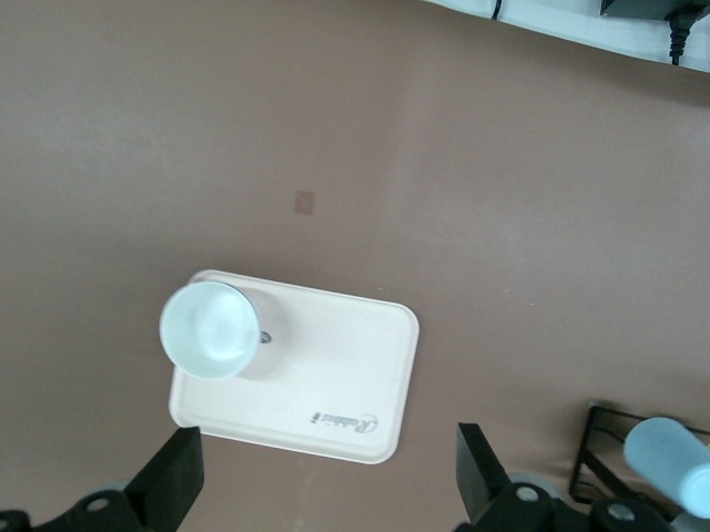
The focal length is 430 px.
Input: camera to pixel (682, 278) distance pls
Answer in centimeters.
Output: Maybe 55.5 centimeters.
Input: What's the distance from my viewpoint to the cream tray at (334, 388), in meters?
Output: 0.570 meters.
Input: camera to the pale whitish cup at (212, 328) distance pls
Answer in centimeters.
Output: Roughly 55.1 centimeters from the viewpoint.
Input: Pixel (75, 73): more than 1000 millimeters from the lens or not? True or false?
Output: false
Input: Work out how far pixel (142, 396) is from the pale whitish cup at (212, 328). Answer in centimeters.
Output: Roughly 14.3 centimeters.
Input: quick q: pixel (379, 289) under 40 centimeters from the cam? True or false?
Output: false
